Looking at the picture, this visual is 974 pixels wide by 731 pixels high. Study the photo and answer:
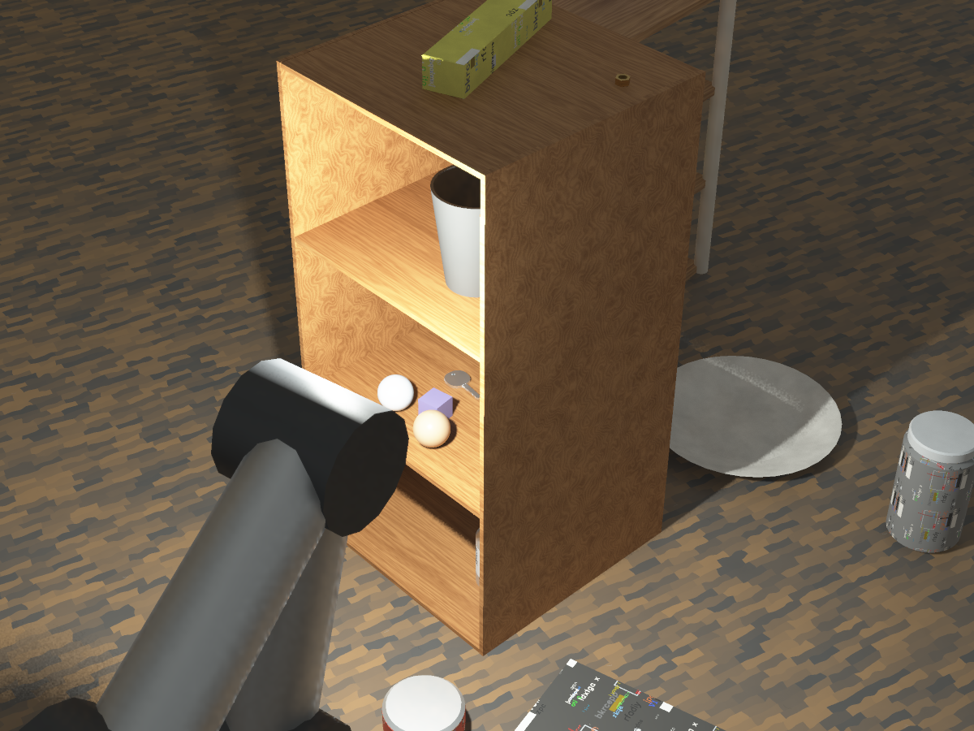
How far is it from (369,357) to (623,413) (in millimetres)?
307

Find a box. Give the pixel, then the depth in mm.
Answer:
(481, 45), 1474 mm

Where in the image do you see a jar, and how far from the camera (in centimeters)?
(933, 482), 177.6 centimeters

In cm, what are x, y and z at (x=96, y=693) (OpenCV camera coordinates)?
(-41.1, 34.5, 167.2)

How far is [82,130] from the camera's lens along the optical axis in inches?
103.83

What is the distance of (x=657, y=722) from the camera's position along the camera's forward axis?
162.1 centimetres

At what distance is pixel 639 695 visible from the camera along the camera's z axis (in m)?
1.65

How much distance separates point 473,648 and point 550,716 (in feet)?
0.45

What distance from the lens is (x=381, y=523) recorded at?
187.3 centimetres

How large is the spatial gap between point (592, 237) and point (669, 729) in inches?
20.09

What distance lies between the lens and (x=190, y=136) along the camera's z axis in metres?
2.62

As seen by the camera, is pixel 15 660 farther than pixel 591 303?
Yes

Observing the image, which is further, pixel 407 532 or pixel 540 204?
pixel 407 532

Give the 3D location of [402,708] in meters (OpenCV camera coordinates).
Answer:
(-0.086, 0.348, 1.612)

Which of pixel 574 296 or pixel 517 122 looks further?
pixel 574 296

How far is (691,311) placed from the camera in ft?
7.32

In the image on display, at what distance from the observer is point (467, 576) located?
180.4 centimetres

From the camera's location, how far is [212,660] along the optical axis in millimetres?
1118

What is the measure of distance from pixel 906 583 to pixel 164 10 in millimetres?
1863
